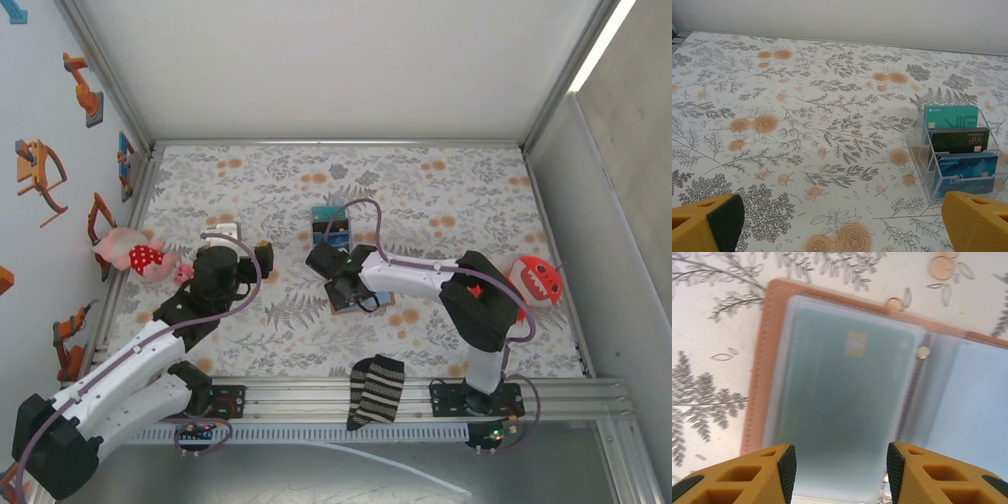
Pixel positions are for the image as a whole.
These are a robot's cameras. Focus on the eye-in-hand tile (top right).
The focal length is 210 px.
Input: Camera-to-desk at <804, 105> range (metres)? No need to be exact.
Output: 0.38 m
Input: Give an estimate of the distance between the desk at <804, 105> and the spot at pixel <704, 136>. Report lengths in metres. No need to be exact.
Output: 0.17 m
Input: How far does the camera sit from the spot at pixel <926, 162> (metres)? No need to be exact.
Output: 0.29 m
